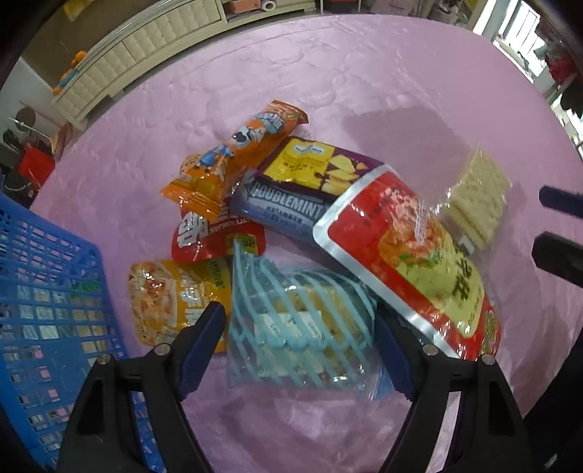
- What's the as-the-crow-flies distance from pixel (241, 389) to pixel (447, 90)? Measure in metres. Roughly is fine. Reply in plain English.
- ~0.33 meters
- What's the as-the-crow-flies distance from pixel (139, 399) to pixel (421, 107)? Measure in metres. Roughly is fine. Reply in plain English.
- ~0.34 meters
- What's the as-the-crow-flies distance from pixel (143, 124) to pixel (478, 175)? Measure in metres. Roughly is fine. Reply in plain English.
- ~0.30 meters
- How far into the scene is pixel (478, 175), counting from the camera? Measure in metres. Roughly is fine. Reply in plain English.
- It's roughly 0.10 meters from the lens.
- the depth at pixel (143, 124)? Measure in metres. Roughly is fine. Reply in plain English.
- 0.17 meters.
